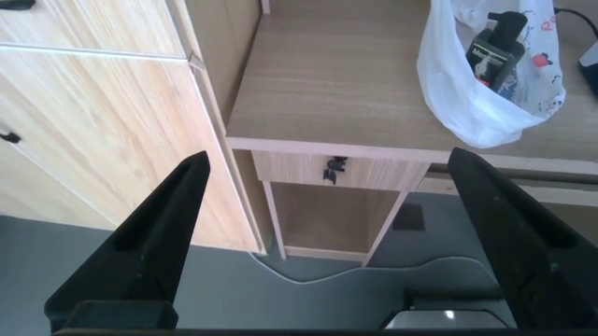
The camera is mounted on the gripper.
- range the keyed drawer seen at (331, 170) to the spot at (271, 254) (centimetres): 65.7
- the keyed drawer seen at (331, 170) distance from lens (centimetres): 48.9
- closer to camera (the spot at (21, 161) vs the spot at (78, 299)): spot at (78, 299)
- the spot at (307, 88)/the spot at (271, 254) closer to camera: spot at (307, 88)
- distant one of the spot at (357, 116), the spot at (312, 37): spot at (312, 37)
